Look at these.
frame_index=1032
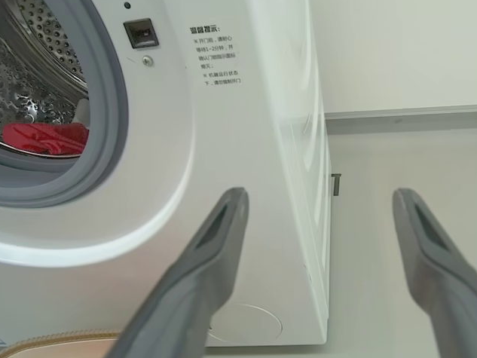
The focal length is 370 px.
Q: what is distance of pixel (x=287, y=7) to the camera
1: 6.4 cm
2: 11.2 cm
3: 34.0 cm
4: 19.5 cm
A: 3
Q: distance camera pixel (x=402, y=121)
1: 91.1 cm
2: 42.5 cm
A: 1
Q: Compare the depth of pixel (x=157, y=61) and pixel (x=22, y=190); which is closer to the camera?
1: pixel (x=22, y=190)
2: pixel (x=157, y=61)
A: 2
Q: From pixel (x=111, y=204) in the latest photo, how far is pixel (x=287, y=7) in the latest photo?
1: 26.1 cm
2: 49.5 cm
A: 1
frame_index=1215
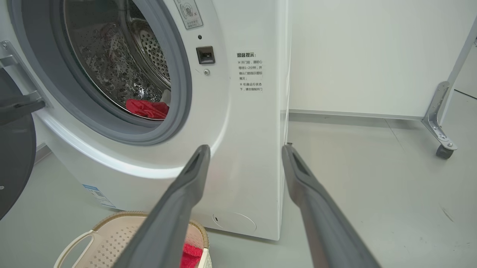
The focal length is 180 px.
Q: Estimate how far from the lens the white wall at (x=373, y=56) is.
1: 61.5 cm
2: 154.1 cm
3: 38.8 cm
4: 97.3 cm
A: 1
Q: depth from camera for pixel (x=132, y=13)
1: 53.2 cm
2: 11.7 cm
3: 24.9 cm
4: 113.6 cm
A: 1
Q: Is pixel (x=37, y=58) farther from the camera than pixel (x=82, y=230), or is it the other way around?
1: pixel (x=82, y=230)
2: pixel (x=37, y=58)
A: 1
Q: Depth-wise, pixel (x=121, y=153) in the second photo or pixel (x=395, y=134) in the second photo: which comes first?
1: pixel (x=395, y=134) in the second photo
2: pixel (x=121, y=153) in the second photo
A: 2
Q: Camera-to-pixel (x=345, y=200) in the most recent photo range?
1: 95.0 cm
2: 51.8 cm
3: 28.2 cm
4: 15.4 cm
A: 2
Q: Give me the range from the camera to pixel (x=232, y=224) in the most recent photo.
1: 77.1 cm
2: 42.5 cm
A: 2
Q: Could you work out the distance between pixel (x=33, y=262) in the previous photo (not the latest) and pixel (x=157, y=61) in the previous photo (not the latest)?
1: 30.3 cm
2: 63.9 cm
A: 1
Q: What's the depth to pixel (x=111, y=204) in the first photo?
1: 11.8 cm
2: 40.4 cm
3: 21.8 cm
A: 2
